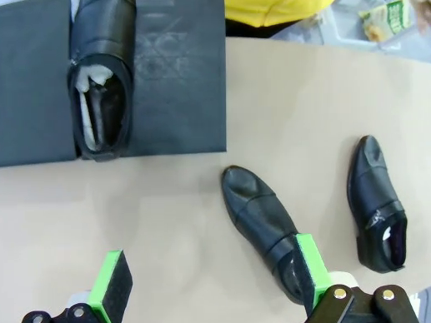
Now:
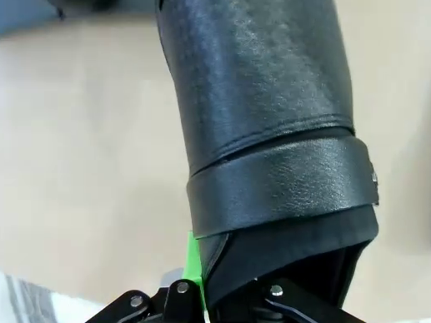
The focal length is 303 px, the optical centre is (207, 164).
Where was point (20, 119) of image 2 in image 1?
[37, 237]
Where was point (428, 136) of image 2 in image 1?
[341, 194]
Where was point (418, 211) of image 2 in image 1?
[344, 244]
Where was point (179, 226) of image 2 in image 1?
[186, 296]
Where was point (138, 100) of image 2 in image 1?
[142, 213]
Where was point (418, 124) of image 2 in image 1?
[332, 189]
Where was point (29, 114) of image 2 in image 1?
[46, 232]
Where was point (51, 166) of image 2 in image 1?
[74, 272]
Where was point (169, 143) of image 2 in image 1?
[170, 240]
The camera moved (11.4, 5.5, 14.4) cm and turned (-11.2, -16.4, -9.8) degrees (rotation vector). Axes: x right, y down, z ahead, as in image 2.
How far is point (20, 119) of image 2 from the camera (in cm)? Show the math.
In image 1: (37, 237)
Lens distortion: too large to triangulate
Estimated depth ≈ 38.0 cm
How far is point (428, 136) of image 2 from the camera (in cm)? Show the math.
In image 1: (341, 194)
Lens distortion: too large to triangulate
Estimated depth ≈ 32.4 cm
